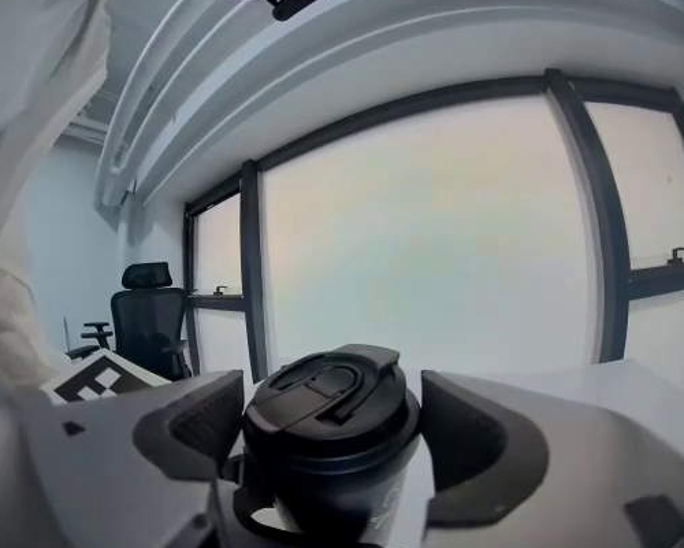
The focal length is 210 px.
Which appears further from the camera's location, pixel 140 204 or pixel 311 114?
pixel 140 204

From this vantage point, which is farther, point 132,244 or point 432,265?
point 132,244

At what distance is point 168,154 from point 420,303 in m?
1.853

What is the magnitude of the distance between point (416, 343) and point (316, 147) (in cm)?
109.4

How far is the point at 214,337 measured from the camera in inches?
56.05

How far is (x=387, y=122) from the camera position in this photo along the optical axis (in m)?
0.865

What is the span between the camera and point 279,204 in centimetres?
112.2

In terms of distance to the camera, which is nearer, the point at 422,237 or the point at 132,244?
the point at 422,237

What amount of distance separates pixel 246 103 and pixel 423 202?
0.990 m

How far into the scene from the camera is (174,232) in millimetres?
1451

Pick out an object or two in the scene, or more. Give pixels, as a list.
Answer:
- black lid (330, 400)

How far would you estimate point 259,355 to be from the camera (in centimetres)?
106.4

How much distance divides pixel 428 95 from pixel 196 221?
1.894m

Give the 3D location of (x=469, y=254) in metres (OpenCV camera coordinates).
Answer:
(0.490, -0.076, 0.730)

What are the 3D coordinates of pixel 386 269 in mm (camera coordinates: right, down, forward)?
(188, -20, 866)

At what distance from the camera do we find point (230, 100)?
2.679 feet

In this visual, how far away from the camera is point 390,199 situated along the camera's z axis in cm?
86.3

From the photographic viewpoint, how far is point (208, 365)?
58.87 inches
